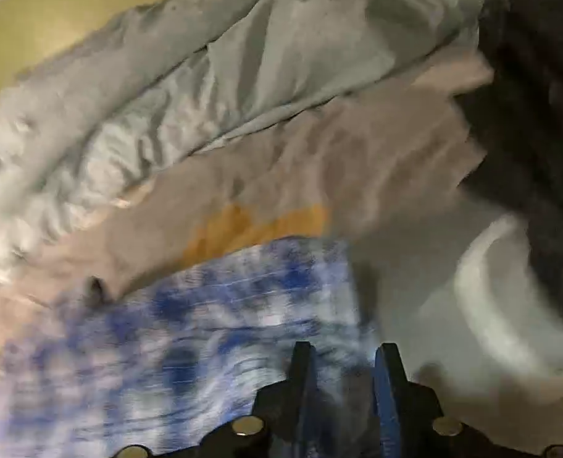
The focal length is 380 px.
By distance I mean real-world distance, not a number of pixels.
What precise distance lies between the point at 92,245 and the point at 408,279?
0.420 meters

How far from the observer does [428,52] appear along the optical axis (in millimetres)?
499

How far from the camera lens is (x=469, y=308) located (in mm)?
169

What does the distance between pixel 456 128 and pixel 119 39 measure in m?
0.496

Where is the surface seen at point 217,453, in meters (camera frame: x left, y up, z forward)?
(0.015, -0.045, 0.068)

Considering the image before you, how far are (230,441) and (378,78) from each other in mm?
493

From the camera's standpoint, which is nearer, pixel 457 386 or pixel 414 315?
pixel 457 386

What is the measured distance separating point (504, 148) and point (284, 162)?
0.861 ft

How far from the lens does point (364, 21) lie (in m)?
0.448

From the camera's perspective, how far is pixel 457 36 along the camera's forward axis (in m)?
0.514

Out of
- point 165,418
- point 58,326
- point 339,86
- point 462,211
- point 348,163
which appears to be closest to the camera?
point 165,418

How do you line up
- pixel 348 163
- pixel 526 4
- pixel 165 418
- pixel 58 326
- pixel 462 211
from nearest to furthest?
pixel 526 4, pixel 165 418, pixel 462 211, pixel 58 326, pixel 348 163

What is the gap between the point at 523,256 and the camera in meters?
0.175

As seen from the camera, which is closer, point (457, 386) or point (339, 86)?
point (457, 386)

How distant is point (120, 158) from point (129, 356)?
0.360m

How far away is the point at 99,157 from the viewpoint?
1.682 feet

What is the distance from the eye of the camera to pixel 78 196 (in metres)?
0.527

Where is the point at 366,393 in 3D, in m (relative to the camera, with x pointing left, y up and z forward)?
(-0.035, -0.071, 0.150)

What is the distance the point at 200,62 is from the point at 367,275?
0.420 m

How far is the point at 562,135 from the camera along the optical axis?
121 millimetres

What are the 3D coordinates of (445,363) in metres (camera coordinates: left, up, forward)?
(-0.073, -0.061, 0.153)

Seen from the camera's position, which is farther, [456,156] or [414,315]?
[456,156]

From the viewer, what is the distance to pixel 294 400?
0.296ft
